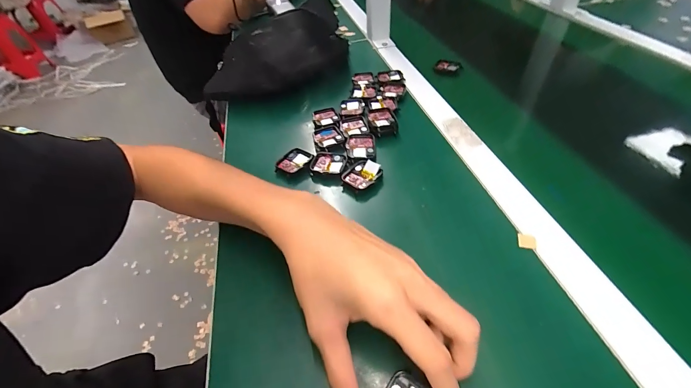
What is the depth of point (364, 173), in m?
0.351
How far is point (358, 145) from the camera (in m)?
0.390
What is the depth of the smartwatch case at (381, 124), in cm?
41.8
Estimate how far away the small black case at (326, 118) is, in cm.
44.6
